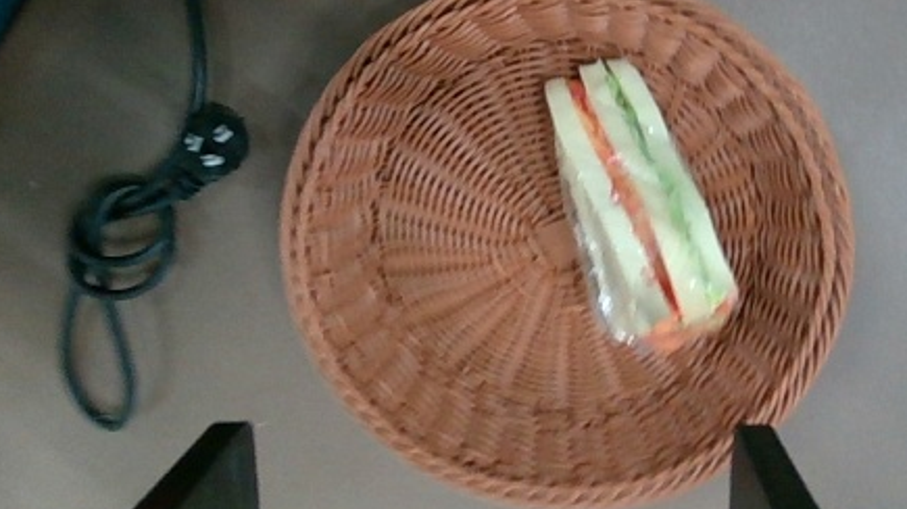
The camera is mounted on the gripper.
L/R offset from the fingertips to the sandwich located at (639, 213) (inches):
right by 1.9
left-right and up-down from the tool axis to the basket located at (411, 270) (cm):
left by 7.1, down by 5.2
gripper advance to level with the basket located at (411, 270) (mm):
298
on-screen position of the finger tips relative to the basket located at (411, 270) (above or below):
below
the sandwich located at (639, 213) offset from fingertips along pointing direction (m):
0.201
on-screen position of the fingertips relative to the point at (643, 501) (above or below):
above
